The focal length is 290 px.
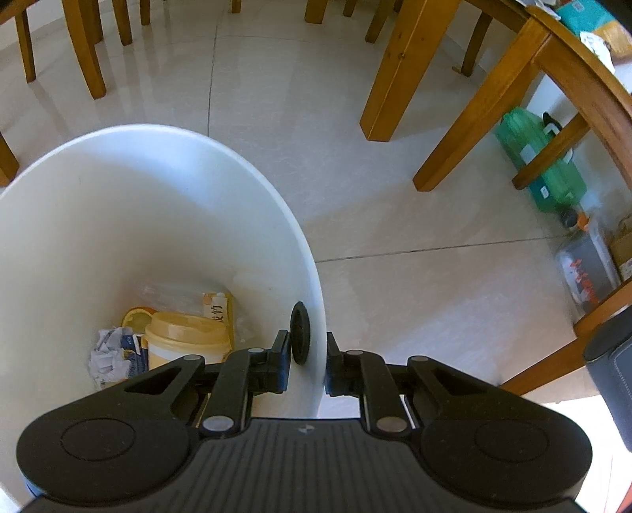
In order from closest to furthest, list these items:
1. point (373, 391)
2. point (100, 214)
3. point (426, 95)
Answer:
point (373, 391) → point (100, 214) → point (426, 95)

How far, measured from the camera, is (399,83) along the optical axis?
419 millimetres

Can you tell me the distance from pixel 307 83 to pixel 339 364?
71.0cm

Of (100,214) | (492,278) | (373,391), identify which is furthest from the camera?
(492,278)

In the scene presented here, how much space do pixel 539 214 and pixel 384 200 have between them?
0.518 metres

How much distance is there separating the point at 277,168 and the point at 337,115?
22.1 centimetres

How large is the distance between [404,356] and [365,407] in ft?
1.217

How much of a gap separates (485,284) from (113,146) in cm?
57.7

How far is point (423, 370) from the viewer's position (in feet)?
0.253

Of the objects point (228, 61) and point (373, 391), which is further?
point (228, 61)

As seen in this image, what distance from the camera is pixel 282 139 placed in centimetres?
51.0

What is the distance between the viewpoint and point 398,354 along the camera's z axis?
39.5cm

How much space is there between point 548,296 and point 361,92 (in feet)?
2.258

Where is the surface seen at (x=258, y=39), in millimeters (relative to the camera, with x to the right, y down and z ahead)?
(-157, -724, 672)

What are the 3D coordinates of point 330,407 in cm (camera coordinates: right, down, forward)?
(2.8, 17.2, 32.6)

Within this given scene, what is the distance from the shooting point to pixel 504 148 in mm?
670

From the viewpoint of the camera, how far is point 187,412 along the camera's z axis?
6.5cm

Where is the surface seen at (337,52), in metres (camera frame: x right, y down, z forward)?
(0.092, -0.676, 0.699)

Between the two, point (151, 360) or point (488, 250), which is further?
point (488, 250)

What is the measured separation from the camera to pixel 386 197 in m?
0.499

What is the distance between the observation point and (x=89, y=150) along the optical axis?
0.420ft

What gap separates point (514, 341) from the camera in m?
0.437

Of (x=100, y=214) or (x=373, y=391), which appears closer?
(x=373, y=391)
